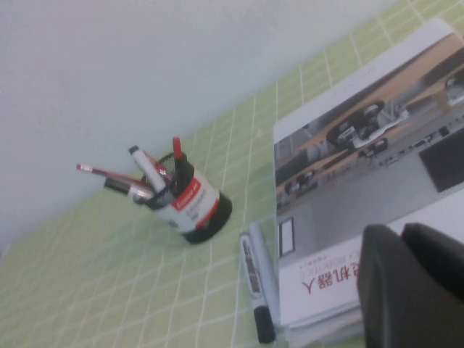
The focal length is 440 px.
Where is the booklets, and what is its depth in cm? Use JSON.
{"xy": [362, 167], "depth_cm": 37.2}
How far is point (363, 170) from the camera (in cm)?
36.9
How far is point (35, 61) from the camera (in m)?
0.802
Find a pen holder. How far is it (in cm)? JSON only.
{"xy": [196, 206], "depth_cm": 53.8}
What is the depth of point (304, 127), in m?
0.480
